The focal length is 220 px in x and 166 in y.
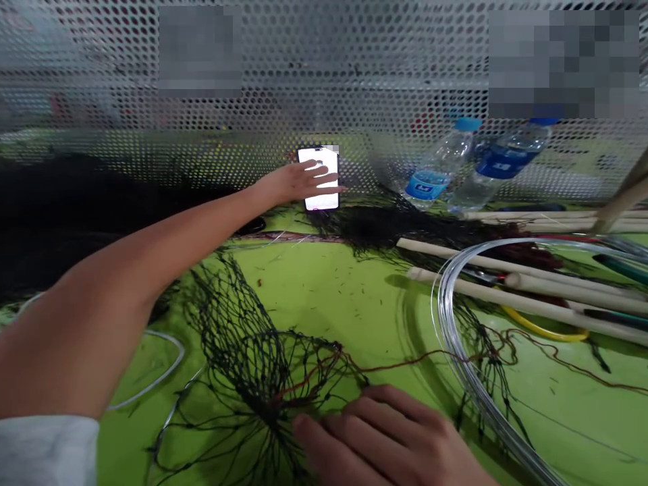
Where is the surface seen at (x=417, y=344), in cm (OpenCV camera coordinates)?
(11.4, 16.5, 27.0)

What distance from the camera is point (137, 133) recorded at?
3.928 ft

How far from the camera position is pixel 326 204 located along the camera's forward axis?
1.516ft

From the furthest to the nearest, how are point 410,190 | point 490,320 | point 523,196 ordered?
1. point 523,196
2. point 410,190
3. point 490,320

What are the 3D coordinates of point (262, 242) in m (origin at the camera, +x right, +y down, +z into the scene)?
(-0.118, -0.002, 0.409)

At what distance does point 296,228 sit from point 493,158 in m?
0.37

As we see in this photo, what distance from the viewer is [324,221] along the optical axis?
1.450 feet

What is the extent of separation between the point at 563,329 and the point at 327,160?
47.9 centimetres

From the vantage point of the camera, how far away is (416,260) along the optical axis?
372mm

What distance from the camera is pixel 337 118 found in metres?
1.12

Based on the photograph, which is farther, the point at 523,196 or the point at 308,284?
the point at 523,196

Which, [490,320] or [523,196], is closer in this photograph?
[490,320]

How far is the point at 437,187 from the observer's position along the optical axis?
406 millimetres

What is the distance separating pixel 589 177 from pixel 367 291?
2.492ft

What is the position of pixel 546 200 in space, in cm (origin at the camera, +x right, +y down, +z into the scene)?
(53.0, -13.6, 54.5)

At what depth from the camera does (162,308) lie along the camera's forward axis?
11.28 inches

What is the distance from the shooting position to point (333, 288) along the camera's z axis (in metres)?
0.33

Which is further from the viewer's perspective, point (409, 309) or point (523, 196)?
point (523, 196)

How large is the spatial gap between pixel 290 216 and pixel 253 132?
3.653 feet

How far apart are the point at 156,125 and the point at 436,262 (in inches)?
63.77

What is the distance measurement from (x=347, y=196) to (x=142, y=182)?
6.529 feet

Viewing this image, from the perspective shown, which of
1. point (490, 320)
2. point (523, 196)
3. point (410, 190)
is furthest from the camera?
point (523, 196)

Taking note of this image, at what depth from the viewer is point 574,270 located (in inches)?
14.98
